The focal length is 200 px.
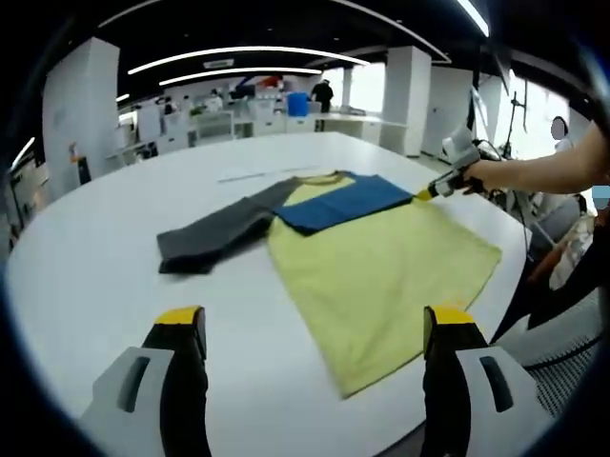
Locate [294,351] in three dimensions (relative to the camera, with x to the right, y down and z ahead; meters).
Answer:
(-0.018, 0.118, 0.158)

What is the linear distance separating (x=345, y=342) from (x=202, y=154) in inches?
33.17

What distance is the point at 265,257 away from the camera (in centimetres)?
26.2

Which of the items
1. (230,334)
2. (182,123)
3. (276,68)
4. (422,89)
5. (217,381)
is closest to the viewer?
(217,381)

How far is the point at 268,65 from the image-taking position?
193.32 inches

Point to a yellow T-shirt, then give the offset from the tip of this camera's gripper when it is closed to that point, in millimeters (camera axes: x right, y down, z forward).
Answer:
(382,266), offset (94, 6, 130)

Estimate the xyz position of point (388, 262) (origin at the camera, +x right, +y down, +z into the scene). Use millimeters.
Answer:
(102, 53, 261)

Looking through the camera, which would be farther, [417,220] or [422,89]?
[422,89]

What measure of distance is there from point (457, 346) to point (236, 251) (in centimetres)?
26.9

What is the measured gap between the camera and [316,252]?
27.0cm

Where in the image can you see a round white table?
(87,286)

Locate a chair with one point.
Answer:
(563, 352)

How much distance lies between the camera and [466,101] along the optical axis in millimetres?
2860

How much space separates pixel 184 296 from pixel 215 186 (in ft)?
1.067

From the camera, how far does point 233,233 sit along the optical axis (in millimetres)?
281

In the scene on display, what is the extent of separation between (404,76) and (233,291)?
15.786 ft

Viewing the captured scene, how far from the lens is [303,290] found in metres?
0.219

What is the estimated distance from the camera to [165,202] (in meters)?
0.381

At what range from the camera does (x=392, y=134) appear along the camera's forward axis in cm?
382.7

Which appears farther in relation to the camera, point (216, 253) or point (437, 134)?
point (437, 134)
